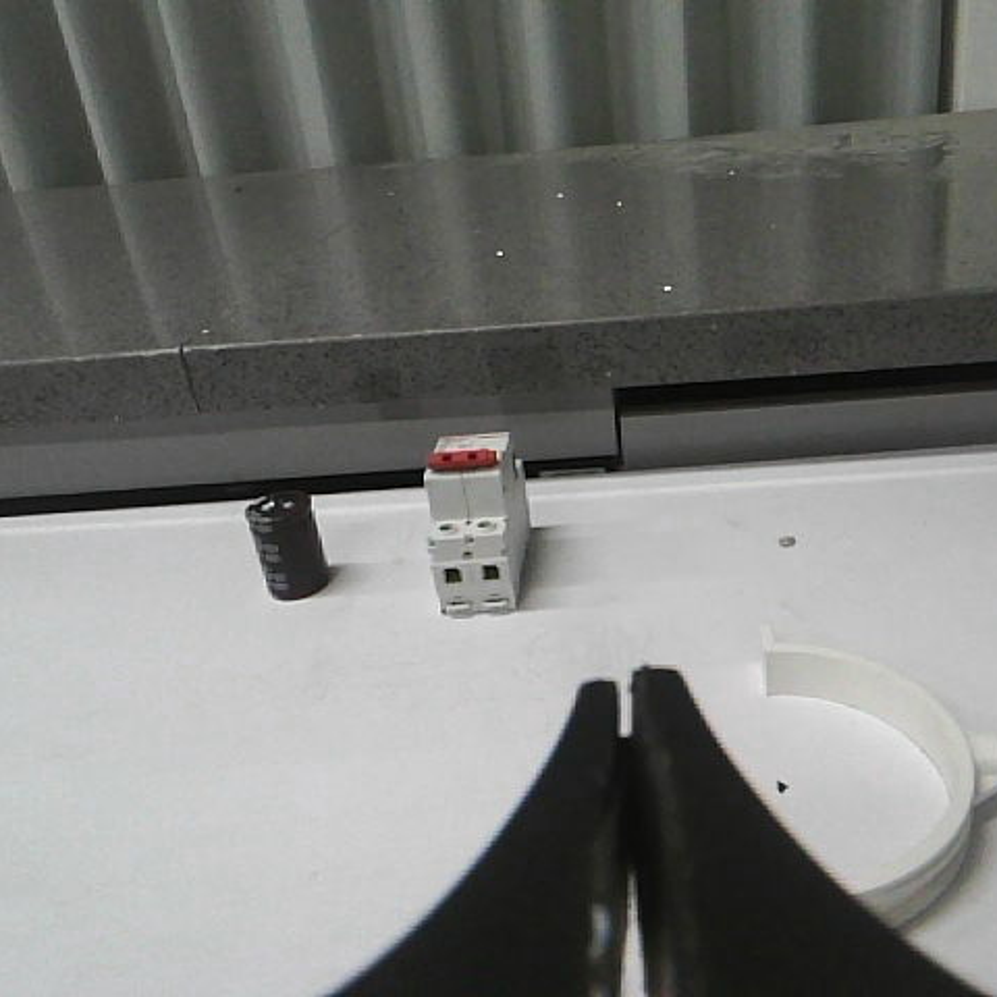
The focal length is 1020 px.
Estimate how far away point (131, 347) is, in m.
0.56
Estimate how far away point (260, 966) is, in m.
0.31
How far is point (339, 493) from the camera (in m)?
0.60
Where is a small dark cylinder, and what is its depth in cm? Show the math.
Pixel: (283, 528)
Edge pixels: (274, 495), (305, 597)
Size in the image = sqrt((305 - 274)^2 + (597 - 495)^2) = 107 px
Physical size: about 5.2 cm
Depth = focal length * physical size / size in the image = 1020 * 5.2 / 107 = 49.6 cm
